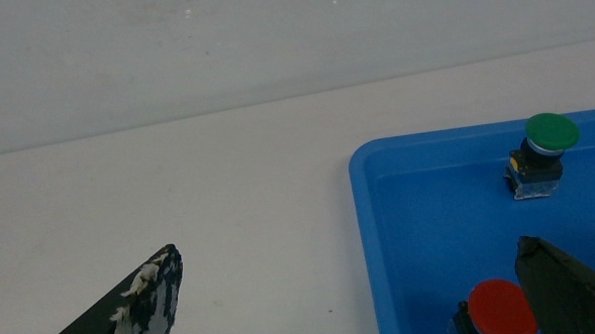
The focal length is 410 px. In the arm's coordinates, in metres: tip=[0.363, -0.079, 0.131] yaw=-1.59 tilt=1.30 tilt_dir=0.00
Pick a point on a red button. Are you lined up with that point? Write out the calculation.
Red button: pixel (501, 314)
Spot straight below the gripper: below the image
Offset right in the image ≈ 0.080 m
Offset up in the image ≈ 0.043 m
Image right, in the arm's axes = (cos(yaw), sin(yaw)) = (cos(-1.59), sin(-1.59)) = (-0.019, -1.000)
Image up, in the arm's axes = (-sin(yaw), cos(yaw)) = (1.000, -0.019)
Move = offset right * image right + offset up * image up = 0.080 * (-0.019, -1.000) + 0.043 * (1.000, -0.019) = (0.041, -0.081) m
New position = tip + move = (0.363, -0.079) + (0.041, -0.081) = (0.404, -0.160) m
Distance to move = sqrt(0.041^2 + (-0.081)^2) = 0.091 m
Lined up (within 0.02 m)? 0.091 >= 0.02, so no
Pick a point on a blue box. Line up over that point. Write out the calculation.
Blue box: pixel (363, 178)
Spot straight below the gripper: below the image
Offset right in the image ≈ 0.015 m
Offset up in the image ≈ 0.185 m
Image right, in the arm's axes = (cos(yaw), sin(yaw)) = (cos(-1.59), sin(-1.59)) = (-0.019, -1.000)
Image up, in the arm's axes = (-sin(yaw), cos(yaw)) = (1.000, -0.019)
Move = offset right * image right + offset up * image up = 0.015 * (-0.019, -1.000) + 0.185 * (1.000, -0.019) = (0.185, -0.019) m
New position = tip + move = (0.363, -0.079) + (0.185, -0.019) = (0.548, -0.098) m
Distance to move = sqrt(0.185^2 + (-0.019)^2) = 0.186 m
Lined up already (within 0.02 m)? 0.186 >= 0.02, so no
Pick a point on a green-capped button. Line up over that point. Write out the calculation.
Green-capped button: pixel (550, 131)
Spot straight below the gripper: below the image
Offset right in the image ≈ 0.160 m
Offset up in the image ≈ 0.179 m
Image right, in the arm's axes = (cos(yaw), sin(yaw)) = (cos(-1.59), sin(-1.59)) = (-0.019, -1.000)
Image up, in the arm's axes = (-sin(yaw), cos(yaw)) = (1.000, -0.019)
Move = offset right * image right + offset up * image up = 0.160 * (-0.019, -1.000) + 0.179 * (1.000, -0.019) = (0.176, -0.163) m
New position = tip + move = (0.363, -0.079) + (0.176, -0.163) = (0.539, -0.242) m
Distance to move = sqrt(0.176^2 + (-0.163)^2) = 0.240 m
Lined up already (within 0.02 m)? 0.240 >= 0.02, so no
